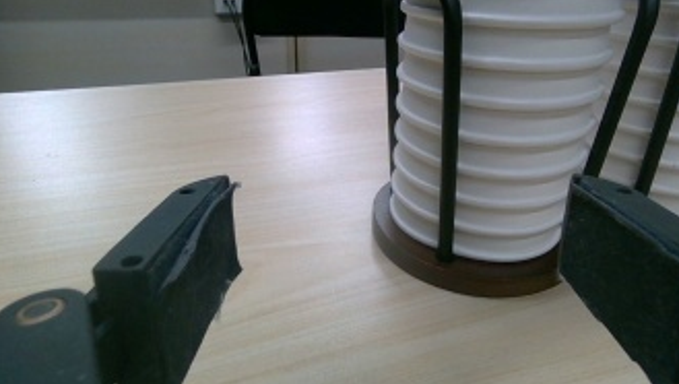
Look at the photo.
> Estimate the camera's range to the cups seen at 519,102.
16.1 cm
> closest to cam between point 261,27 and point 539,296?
Point 539,296
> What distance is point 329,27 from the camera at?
101.2 cm
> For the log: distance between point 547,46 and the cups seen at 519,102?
2.1 cm
